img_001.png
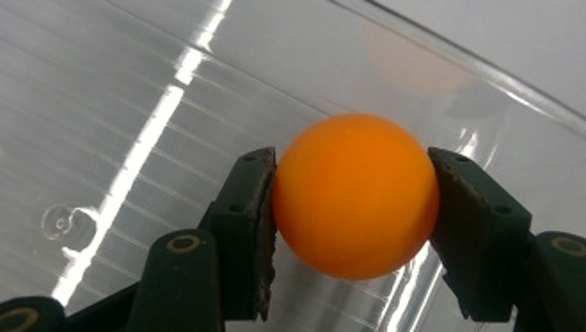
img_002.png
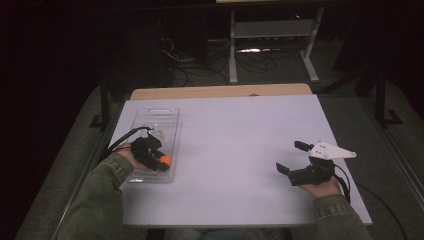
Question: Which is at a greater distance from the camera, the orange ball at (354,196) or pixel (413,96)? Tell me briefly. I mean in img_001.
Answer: Comparing pixel (413,96) and the orange ball at (354,196), the more distant object is pixel (413,96).

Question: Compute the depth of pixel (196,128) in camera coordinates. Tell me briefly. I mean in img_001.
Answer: Pixel (196,128) sits 14.6 centimetres from the camera.

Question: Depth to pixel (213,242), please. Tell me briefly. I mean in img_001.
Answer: The camera is separated from pixel (213,242) by 6.9 centimetres.

